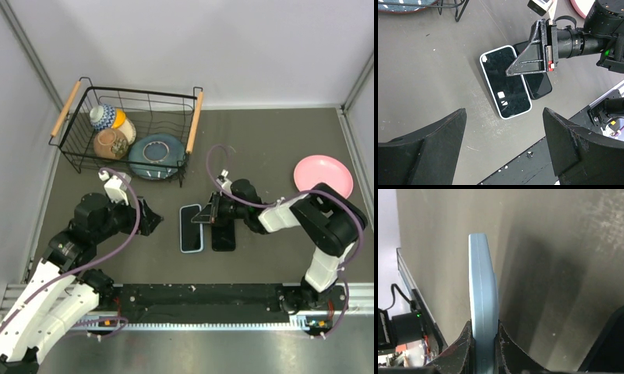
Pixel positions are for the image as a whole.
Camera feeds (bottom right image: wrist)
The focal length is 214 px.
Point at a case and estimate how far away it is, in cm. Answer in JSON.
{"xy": [482, 289], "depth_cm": 9.7}
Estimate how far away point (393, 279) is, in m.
0.706
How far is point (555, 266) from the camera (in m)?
0.132
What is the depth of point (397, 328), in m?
0.419
